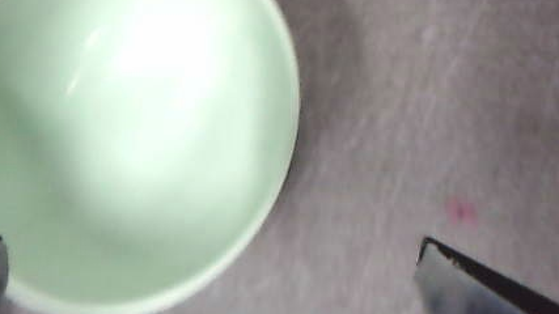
| the pale green bowl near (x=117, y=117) sideways correction | 0.044 m to the left |
| the pale green bowl depth (from camera) | 0.263 m |
